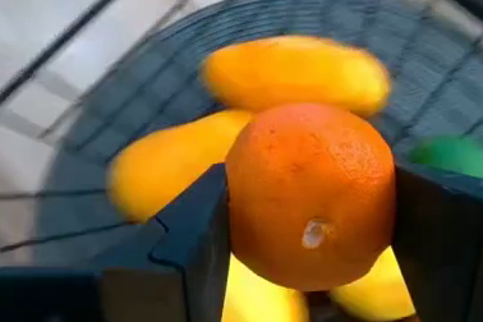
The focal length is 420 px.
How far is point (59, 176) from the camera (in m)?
0.30
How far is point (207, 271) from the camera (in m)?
0.07
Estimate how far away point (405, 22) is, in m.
0.31
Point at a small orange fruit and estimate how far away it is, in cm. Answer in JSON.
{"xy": [311, 160], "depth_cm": 8.8}
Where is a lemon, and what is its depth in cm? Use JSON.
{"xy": [373, 298], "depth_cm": 19.8}
